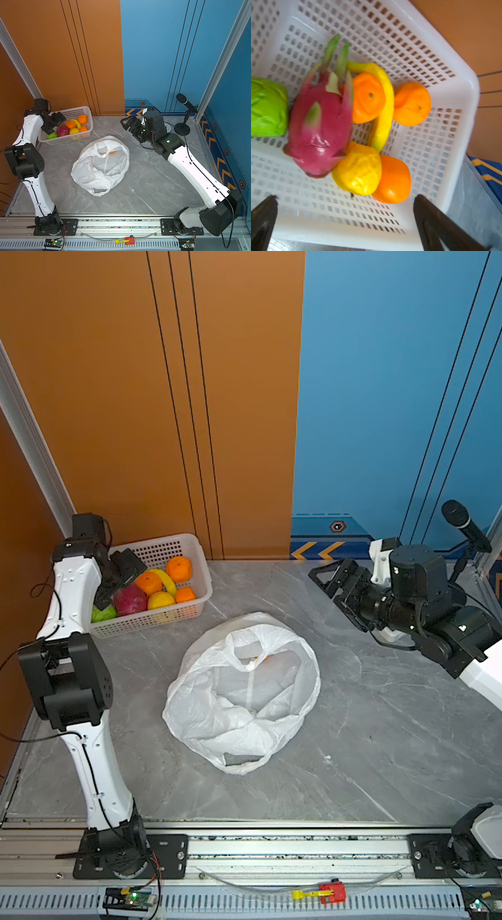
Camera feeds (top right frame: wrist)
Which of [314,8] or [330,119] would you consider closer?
[330,119]

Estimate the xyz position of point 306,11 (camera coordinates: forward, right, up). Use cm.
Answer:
(18.8, -10.3, 15.8)

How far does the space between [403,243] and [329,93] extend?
0.20m

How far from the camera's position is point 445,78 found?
0.26m

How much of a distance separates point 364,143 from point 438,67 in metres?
0.17

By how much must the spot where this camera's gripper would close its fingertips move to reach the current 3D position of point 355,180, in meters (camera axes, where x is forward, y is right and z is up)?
(0.090, -0.007, -0.017)

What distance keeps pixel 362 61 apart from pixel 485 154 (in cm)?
42.0

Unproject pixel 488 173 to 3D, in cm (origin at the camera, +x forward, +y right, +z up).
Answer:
(53.6, 34.0, -14.2)

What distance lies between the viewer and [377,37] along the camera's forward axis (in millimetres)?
214

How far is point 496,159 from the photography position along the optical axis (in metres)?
0.45

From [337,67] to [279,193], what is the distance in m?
0.17

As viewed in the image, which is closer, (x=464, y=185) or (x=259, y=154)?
(x=259, y=154)

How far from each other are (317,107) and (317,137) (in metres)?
0.03

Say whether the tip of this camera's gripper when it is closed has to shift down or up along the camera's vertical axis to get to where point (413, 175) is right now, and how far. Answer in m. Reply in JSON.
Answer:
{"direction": "down", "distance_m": 0.034}

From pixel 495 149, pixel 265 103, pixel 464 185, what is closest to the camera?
pixel 265 103

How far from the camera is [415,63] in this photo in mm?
247

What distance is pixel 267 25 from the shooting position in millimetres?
159

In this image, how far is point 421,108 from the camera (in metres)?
0.27

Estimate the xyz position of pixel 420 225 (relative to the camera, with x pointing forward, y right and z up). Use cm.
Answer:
(9.9, 2.6, -6.0)

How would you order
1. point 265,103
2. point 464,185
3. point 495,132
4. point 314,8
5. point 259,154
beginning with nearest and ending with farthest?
point 265,103, point 259,154, point 314,8, point 495,132, point 464,185

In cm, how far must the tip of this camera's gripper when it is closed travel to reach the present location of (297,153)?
8.4

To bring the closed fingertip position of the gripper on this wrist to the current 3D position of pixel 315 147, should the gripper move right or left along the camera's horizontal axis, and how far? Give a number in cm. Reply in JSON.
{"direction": "left", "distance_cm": 4.4}

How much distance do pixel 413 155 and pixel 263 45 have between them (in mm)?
294

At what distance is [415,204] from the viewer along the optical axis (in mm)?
103

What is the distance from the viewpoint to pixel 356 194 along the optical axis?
0.19 m

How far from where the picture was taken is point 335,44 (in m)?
0.20

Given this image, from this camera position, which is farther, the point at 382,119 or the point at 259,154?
the point at 382,119
